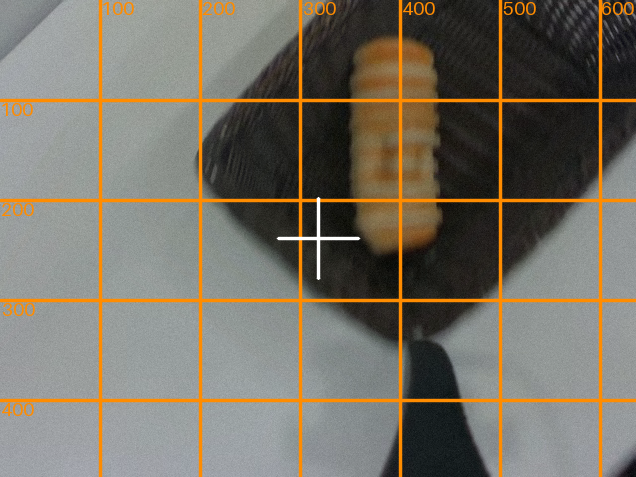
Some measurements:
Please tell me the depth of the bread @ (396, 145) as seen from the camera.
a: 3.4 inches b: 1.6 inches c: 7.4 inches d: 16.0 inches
d
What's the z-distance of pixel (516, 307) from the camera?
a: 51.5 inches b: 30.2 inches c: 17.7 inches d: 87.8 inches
c
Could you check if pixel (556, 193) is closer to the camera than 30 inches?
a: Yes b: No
a
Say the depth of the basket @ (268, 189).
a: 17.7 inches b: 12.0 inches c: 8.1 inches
a
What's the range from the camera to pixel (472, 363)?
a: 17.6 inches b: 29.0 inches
a
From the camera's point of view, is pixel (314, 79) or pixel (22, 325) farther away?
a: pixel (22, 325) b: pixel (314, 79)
a
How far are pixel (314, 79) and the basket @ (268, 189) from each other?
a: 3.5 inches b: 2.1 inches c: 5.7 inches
a
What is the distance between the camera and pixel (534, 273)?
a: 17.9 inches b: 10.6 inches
a
